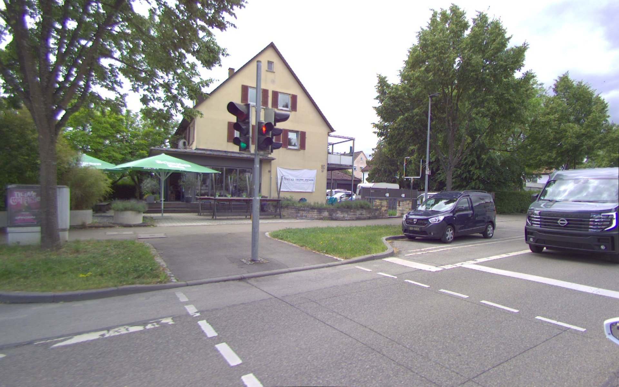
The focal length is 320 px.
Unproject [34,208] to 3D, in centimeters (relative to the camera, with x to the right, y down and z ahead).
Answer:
(-674, 30, 774)

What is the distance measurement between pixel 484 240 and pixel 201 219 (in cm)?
1155

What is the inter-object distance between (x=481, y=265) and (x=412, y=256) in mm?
1574

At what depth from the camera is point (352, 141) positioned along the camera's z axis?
26.9 m

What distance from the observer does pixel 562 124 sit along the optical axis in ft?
86.0

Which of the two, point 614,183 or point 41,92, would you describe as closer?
point 41,92

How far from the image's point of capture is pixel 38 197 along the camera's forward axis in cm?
775

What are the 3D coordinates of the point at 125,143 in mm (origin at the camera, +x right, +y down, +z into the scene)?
(-13049, -3512, 22191)

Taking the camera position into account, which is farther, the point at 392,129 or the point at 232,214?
the point at 232,214

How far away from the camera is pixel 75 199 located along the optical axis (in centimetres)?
1113

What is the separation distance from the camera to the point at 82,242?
7.85 metres

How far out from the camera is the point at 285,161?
23.9 meters

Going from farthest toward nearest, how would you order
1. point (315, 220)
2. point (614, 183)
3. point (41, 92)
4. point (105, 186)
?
point (315, 220), point (105, 186), point (614, 183), point (41, 92)

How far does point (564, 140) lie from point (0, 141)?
3409 centimetres

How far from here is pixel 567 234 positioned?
27.3 feet

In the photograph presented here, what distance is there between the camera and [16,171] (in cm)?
1035

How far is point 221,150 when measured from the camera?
21.6 meters

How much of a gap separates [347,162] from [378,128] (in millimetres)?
9862

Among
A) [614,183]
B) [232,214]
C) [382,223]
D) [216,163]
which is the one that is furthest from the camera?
[216,163]

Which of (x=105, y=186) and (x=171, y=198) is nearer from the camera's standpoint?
(x=105, y=186)

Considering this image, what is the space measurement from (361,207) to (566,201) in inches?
421

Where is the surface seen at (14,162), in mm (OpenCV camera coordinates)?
(-9011, -977, 9626)

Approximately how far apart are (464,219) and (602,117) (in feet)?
85.1
